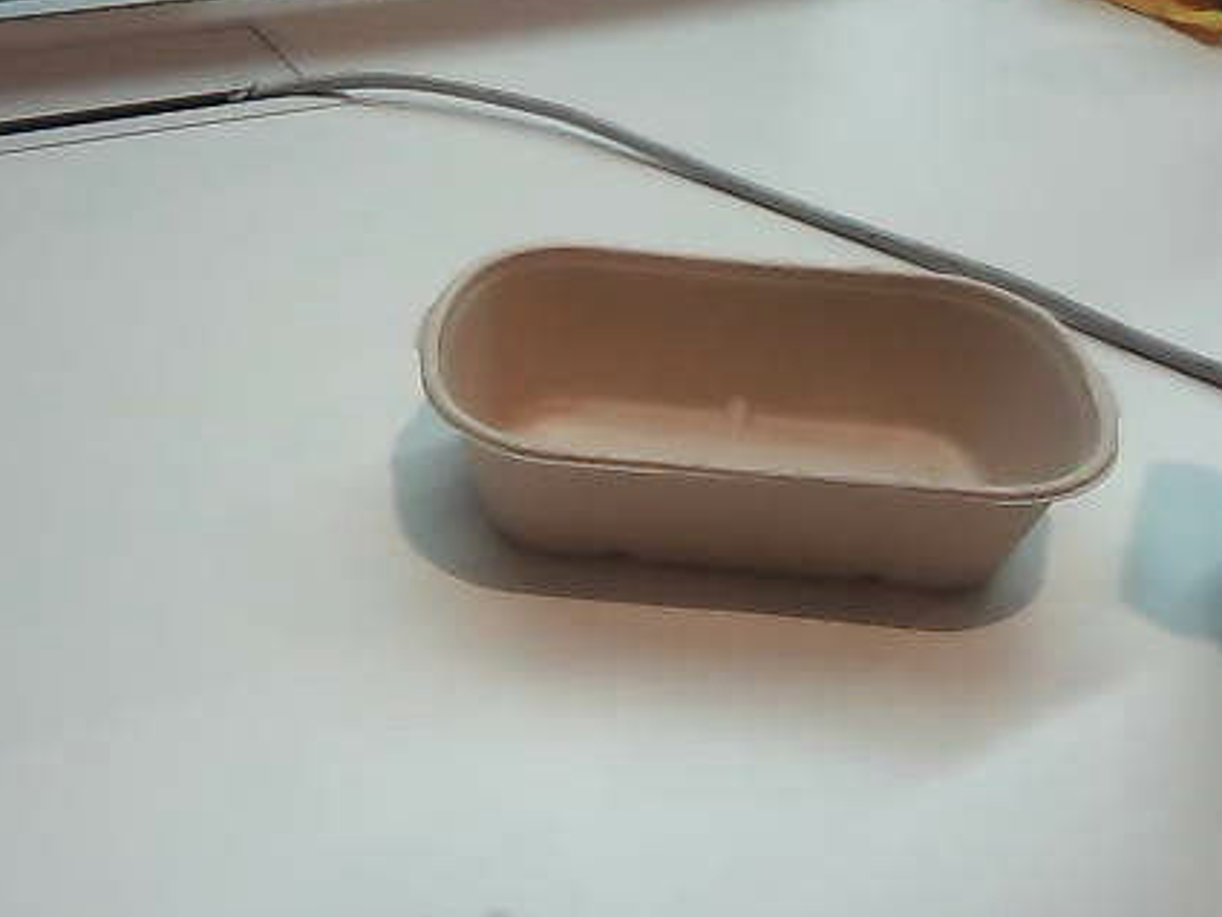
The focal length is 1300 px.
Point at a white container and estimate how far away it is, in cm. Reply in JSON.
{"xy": [658, 408], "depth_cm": 41.5}
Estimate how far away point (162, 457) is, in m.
0.39
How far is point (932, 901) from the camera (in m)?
0.28
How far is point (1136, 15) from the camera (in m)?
0.77
